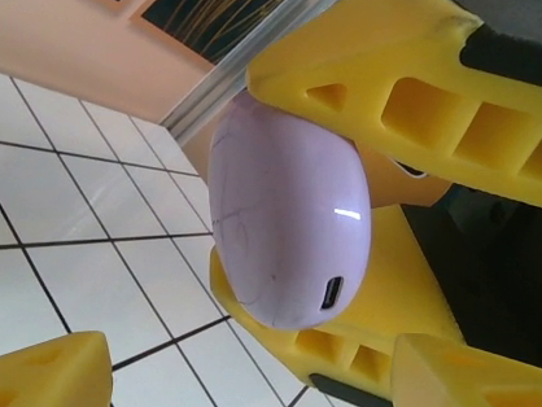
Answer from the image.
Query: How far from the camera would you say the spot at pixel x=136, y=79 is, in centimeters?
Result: About 66.9 centimeters.
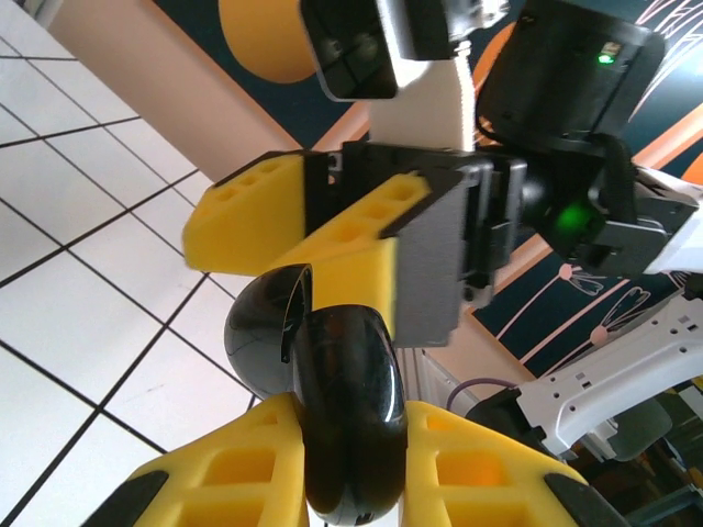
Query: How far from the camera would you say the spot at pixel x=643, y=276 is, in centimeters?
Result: About 71.5 centimeters.
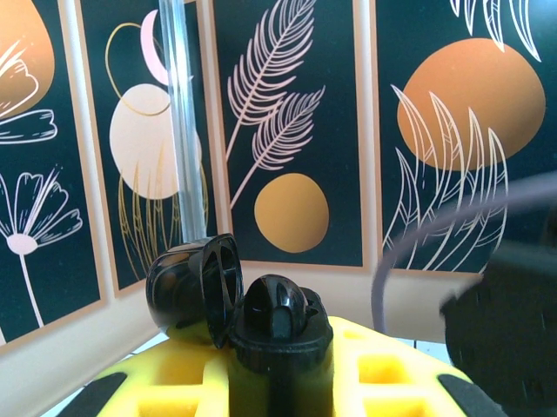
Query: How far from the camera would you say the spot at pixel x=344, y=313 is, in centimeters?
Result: About 75.4 centimeters.
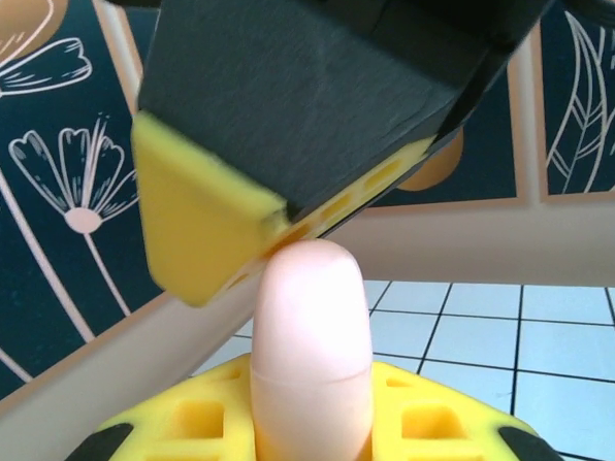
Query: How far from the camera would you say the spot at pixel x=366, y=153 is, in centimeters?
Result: About 6.4 centimeters.
